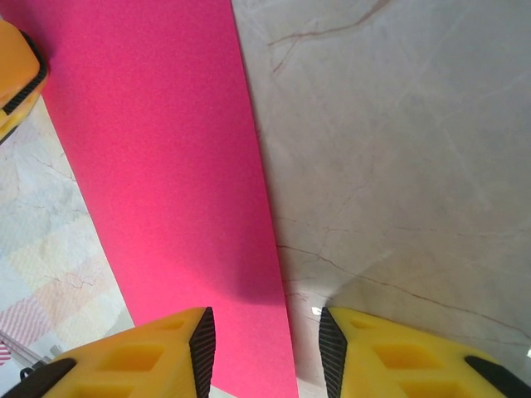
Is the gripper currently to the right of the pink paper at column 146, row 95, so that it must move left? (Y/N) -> Y
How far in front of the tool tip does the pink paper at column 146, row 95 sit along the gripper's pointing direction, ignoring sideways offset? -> 27 mm
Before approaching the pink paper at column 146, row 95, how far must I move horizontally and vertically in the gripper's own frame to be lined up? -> left 34 mm / up 59 mm
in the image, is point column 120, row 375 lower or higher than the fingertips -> lower
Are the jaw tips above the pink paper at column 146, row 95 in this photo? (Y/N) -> N
